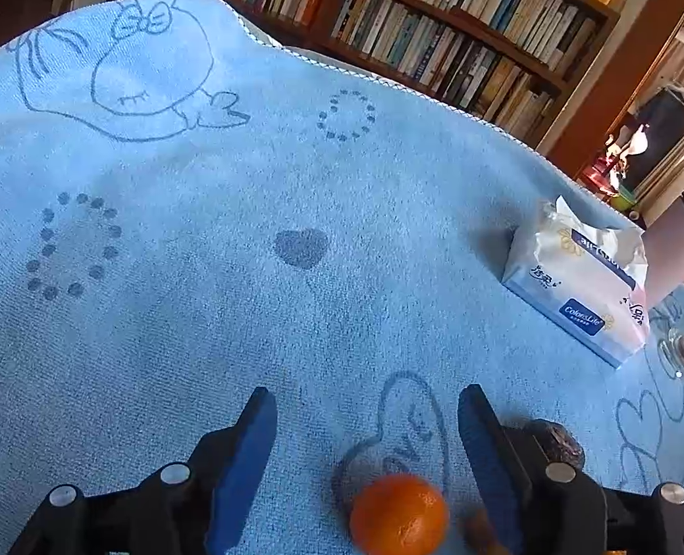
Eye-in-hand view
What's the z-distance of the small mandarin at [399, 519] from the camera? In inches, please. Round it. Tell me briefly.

Measured from the camera, the small mandarin at [399, 519] is 5 in away.

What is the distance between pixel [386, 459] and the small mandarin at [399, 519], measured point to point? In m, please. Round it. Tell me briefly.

Going straight from pixel [386, 459] to the small mandarin at [399, 519] covers 0.04 m.

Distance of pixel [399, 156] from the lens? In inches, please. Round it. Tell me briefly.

The estimated depth of pixel [399, 156] from the camera is 13 in.

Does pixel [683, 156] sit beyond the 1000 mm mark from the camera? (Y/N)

Y

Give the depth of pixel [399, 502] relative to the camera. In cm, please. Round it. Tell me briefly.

The range from the camera to pixel [399, 502] is 13 cm.

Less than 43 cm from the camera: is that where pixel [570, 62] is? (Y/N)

N

